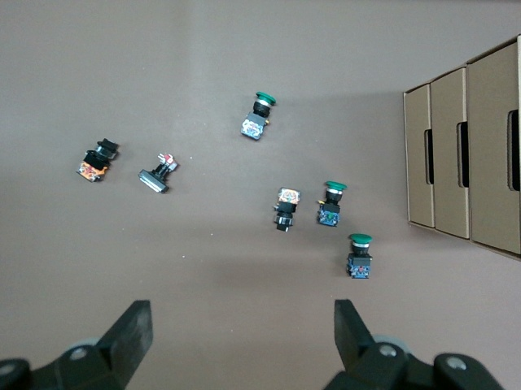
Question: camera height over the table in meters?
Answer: 0.582 metres

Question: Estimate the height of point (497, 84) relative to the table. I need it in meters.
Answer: 0.221 metres

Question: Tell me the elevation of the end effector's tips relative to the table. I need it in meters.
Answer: 0.423 metres

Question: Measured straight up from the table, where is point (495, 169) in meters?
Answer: 0.216 metres

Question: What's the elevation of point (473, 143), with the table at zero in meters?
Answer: 0.179 metres

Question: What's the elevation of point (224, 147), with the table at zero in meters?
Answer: 0.000 metres

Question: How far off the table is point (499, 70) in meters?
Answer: 0.224 metres

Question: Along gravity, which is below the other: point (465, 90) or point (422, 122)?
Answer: point (422, 122)

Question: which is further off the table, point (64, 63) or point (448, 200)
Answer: point (448, 200)

